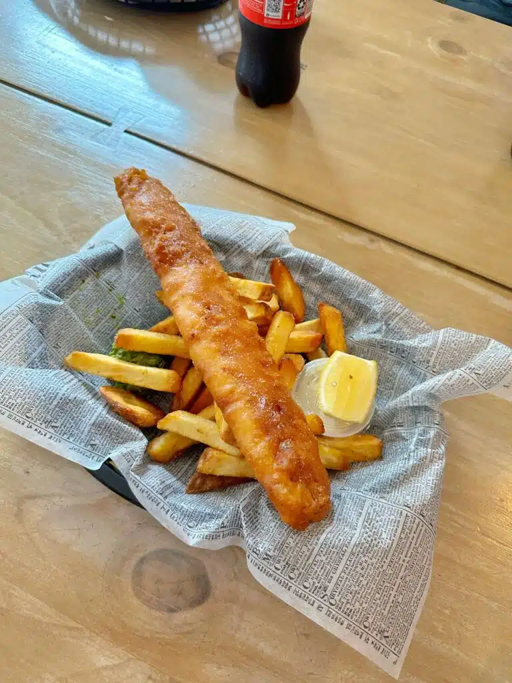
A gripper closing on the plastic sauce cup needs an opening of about 5.0 cm.
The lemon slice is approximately 3.4 cm in width.
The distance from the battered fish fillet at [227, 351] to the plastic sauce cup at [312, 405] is 9.3 cm.
